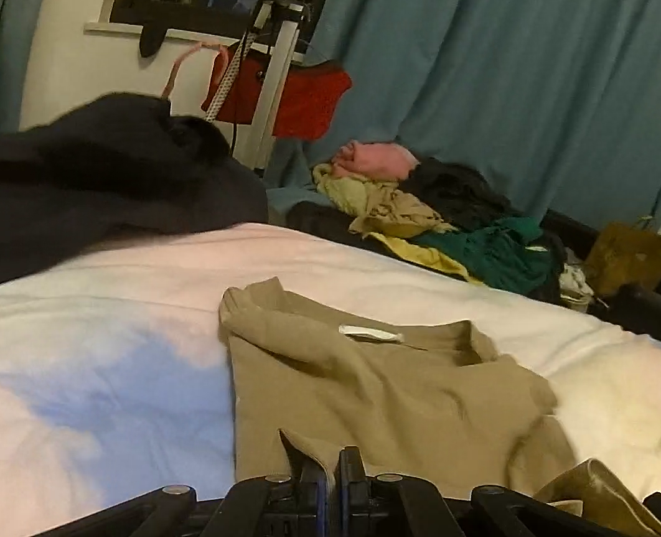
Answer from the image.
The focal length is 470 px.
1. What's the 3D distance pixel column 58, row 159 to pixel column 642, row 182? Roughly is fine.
roughly 1998 millimeters
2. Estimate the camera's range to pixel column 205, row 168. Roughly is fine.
roughly 474 millimeters
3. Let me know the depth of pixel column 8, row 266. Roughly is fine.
roughly 294 millimeters
